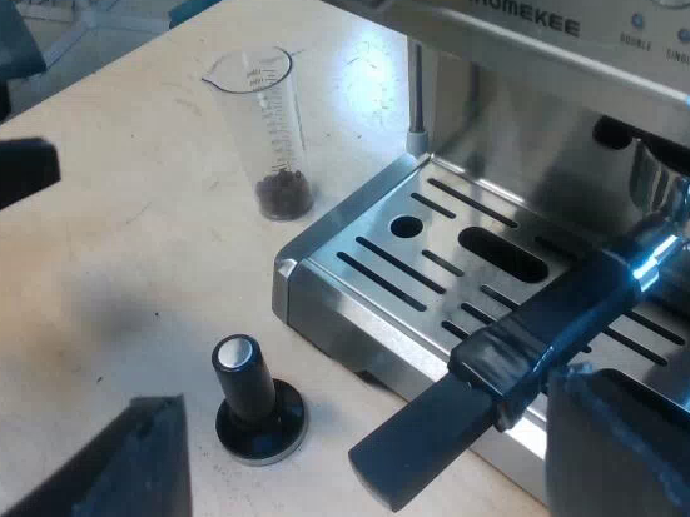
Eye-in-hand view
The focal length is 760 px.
Q1. Can you tell how far the tamper at (x=254, y=397) is from the camera? In millimetres, please.
A1. About 394 millimeters

Q2. I need to know which is nearer the camera, the point at (x=177, y=148) or the dark handle at (x=529, y=339).
A2. The dark handle at (x=529, y=339)

Q3. Does the point at (x=133, y=100) appear deeper in the image than the point at (x=234, y=327)?
A3. Yep

Q4. Which sits further from the lens, the point at (x=338, y=150) or the point at (x=561, y=219)?
A4. The point at (x=338, y=150)

Q5. How far does the point at (x=550, y=113) lie from the point of view of this shot? In millimetres, please.
A5. About 391 millimeters

Q6. distance from camera to the point at (x=591, y=274)? In millimetres, please.
A6. About 268 millimeters

Q7. Could you tell me how far apart the dark handle at (x=529, y=339) and the tamper at (x=254, y=397) really are? In millimetres, please.
A7. About 182 millimeters

